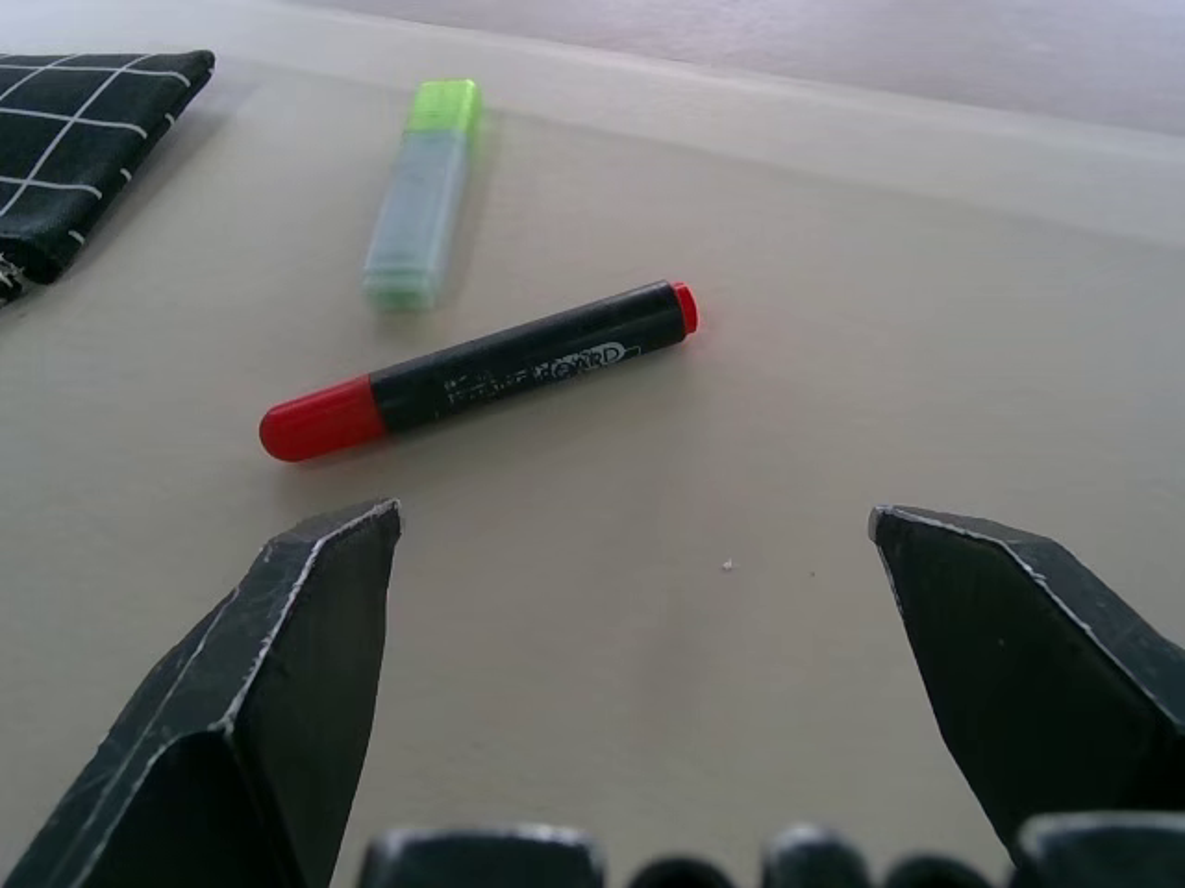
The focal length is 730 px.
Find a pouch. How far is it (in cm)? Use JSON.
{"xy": [84, 147], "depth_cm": 25.6}
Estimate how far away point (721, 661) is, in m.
0.142
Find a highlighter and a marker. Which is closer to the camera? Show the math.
Highlighter: pixel (423, 191), depth ≈ 22.5 cm
Marker: pixel (478, 367), depth ≈ 18.5 cm
Depths: 18.5 < 22.5
Answer: marker
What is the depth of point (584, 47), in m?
0.280
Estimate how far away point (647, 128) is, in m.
0.249
